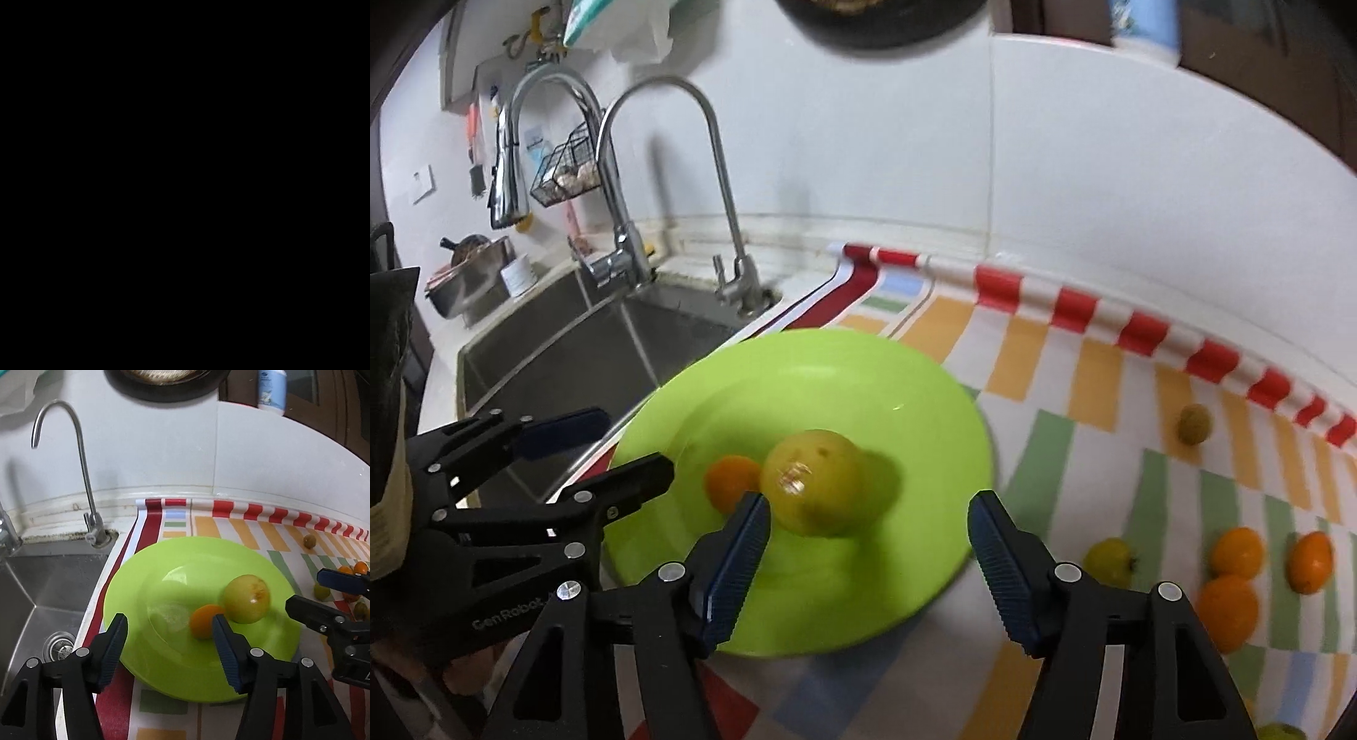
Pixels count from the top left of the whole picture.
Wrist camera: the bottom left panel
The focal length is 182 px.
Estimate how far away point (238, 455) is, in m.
0.29
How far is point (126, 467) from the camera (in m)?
0.32
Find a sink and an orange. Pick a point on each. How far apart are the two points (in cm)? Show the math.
Sink: at (24, 583), depth ≈ 38.1 cm
Orange: at (203, 621), depth ≈ 15.8 cm
Difference across the image ≈ 43.0 cm
Depth difference = 38.1 - 15.8 = 22.3 cm
Straight-line distance = √(difference across the image² + depth difference²) = √(43.0² + 22.3²) = 48.4 cm
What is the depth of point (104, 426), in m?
0.25
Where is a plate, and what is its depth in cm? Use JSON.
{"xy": [142, 574], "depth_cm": 22.3}
